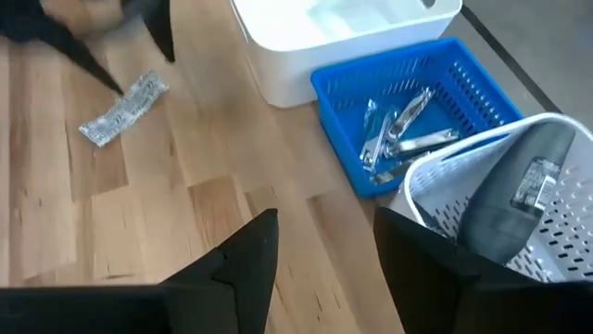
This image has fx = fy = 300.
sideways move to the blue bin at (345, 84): right: 27 mm
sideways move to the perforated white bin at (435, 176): right: 86 mm
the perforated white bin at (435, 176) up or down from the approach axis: down
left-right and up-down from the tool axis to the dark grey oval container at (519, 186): right: 137 mm, then down: 28 mm
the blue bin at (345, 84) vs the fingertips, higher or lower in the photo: higher
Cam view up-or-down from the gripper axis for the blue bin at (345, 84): up
